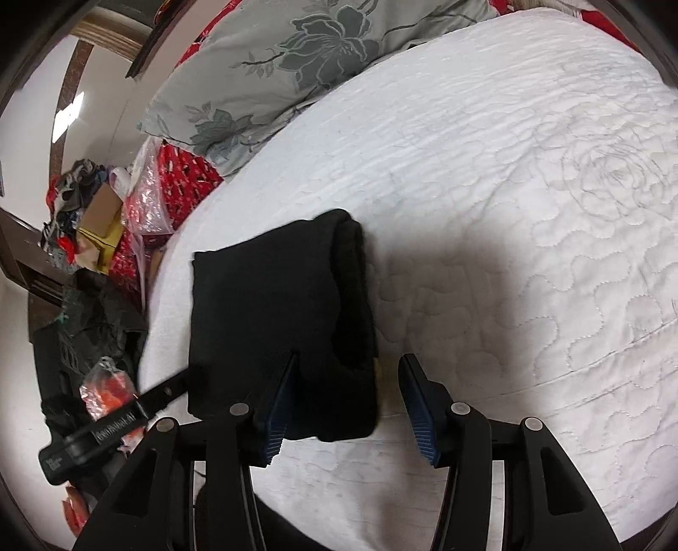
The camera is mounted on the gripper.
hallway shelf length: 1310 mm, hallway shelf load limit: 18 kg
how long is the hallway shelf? 1310 mm
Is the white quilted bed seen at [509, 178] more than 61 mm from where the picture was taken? yes
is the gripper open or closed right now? open
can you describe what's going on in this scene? a robot gripper with two black fingers is reaching over a white quilted surface where a piece of folded black fabric is lying. there's a floral pillow at the top, and a messy pile of clothes and plastic bags off to the left.
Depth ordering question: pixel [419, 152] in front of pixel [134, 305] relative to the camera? yes
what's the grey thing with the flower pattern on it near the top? a pillow
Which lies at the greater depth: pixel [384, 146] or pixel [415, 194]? pixel [384, 146]
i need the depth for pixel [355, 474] around 129 mm
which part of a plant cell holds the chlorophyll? the chloroplasts
